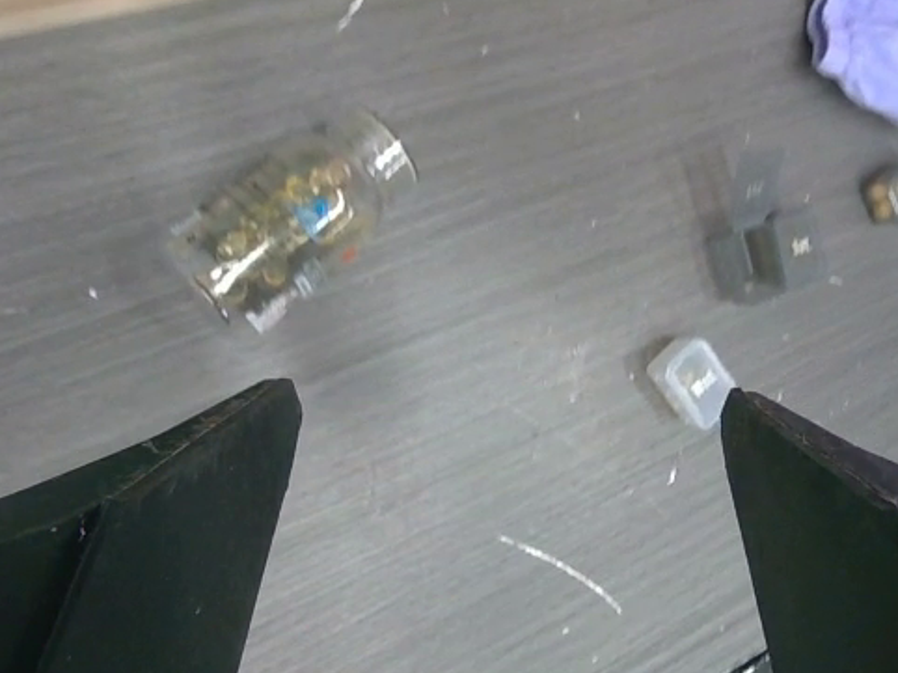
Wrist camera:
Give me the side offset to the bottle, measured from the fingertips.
0.081 m to the left
